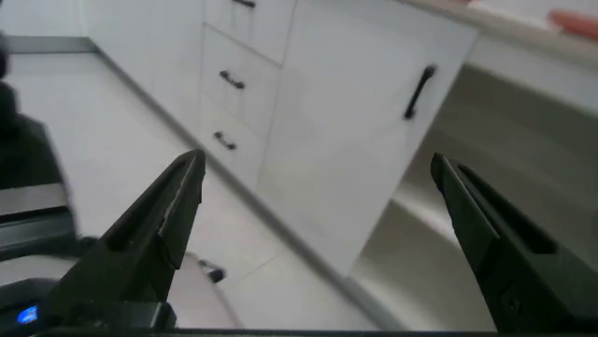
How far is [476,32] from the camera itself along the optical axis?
464mm

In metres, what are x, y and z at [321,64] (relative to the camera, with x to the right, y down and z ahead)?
(0.058, -0.231, 0.691)

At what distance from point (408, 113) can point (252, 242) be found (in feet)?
2.184

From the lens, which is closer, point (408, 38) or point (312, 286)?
point (408, 38)

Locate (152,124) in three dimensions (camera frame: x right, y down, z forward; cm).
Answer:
(-65.9, -19.2, 140.9)

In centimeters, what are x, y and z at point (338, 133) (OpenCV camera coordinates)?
(9.8, -7.8, 71.3)

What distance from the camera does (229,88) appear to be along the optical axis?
975 millimetres

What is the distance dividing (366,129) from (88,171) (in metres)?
1.024

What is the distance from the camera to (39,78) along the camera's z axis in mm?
1539

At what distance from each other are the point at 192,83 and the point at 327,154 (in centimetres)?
66.2

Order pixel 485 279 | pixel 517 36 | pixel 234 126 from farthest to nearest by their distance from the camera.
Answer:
pixel 234 126
pixel 517 36
pixel 485 279

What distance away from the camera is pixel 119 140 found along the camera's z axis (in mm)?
1283

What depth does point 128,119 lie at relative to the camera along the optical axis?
1405mm

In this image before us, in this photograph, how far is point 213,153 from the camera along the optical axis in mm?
1223

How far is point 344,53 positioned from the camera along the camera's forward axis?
2.102ft

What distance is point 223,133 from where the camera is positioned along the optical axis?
3.544 ft

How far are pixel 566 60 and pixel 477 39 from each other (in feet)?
0.377

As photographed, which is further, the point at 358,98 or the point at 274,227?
the point at 274,227

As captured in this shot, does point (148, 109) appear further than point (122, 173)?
Yes

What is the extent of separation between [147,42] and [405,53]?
1.168 metres

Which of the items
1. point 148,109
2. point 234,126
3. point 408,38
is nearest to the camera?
point 408,38

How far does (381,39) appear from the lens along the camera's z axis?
1.883 ft

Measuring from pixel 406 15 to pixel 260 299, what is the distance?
2.548 feet
